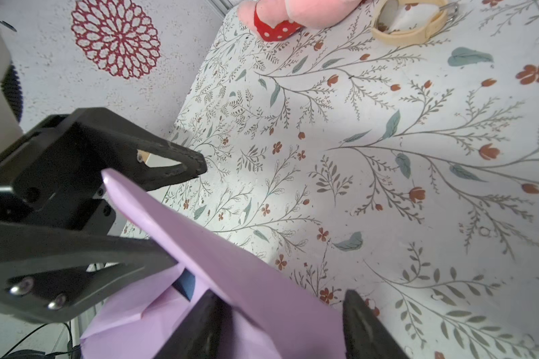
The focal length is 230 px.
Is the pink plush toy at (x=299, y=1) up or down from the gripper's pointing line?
You'd move up.
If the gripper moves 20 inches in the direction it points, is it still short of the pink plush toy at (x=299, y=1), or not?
no
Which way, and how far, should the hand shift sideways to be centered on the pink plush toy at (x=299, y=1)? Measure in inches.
Looks like 0.9 inches right.
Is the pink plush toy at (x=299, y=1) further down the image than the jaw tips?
No.
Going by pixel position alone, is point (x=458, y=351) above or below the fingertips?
In the image, point (x=458, y=351) is below the fingertips.
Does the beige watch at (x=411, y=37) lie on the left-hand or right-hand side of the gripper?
Right.
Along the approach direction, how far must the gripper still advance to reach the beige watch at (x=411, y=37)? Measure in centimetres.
Approx. 18.4 centimetres.
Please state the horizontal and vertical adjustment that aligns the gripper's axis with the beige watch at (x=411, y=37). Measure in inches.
Move the gripper 4.9 inches right and 3.9 inches up.
